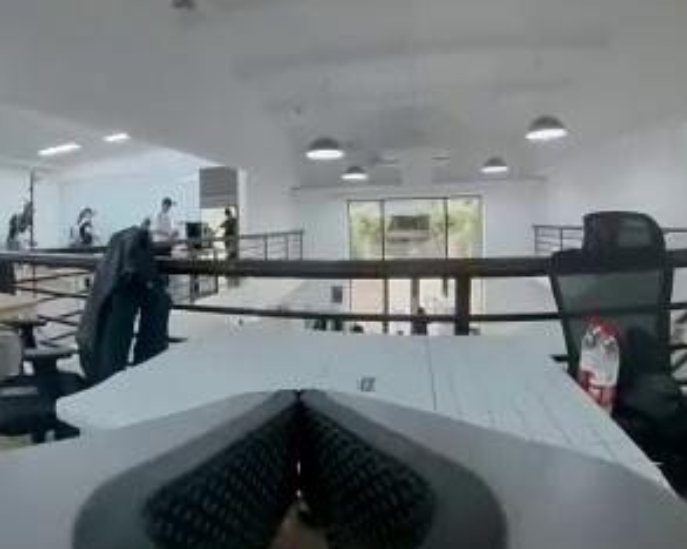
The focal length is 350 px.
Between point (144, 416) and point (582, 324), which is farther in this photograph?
point (582, 324)

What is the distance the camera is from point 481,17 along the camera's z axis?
320.4cm

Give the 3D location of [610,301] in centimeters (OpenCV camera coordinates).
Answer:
(90.7, 11.8, 108.7)

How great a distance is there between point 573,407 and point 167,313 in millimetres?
1434

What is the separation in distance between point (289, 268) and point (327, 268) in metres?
0.158

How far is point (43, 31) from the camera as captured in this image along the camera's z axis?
1.721m

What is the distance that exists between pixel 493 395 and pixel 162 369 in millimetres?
876

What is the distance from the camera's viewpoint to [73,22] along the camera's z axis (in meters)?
1.935

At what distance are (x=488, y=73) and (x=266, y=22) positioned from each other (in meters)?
3.172

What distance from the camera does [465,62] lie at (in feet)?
13.473

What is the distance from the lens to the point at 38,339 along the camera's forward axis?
1.387 m

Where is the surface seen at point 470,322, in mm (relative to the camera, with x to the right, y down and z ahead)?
(488, 191, 1362)

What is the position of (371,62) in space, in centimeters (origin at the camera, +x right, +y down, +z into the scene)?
(42.6, -274.9, 410.8)

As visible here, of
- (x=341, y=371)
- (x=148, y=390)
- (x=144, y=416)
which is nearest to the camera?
(x=144, y=416)

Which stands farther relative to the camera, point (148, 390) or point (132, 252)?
point (132, 252)

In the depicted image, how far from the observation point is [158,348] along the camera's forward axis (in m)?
1.401

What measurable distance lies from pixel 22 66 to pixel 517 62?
5510 mm

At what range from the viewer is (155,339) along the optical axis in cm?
138.9

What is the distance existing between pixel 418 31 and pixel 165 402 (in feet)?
14.186

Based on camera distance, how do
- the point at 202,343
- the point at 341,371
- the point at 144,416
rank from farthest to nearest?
the point at 202,343 > the point at 341,371 > the point at 144,416

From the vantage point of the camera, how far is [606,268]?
109.9 centimetres

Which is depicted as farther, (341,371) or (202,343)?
(202,343)

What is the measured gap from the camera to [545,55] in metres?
3.840
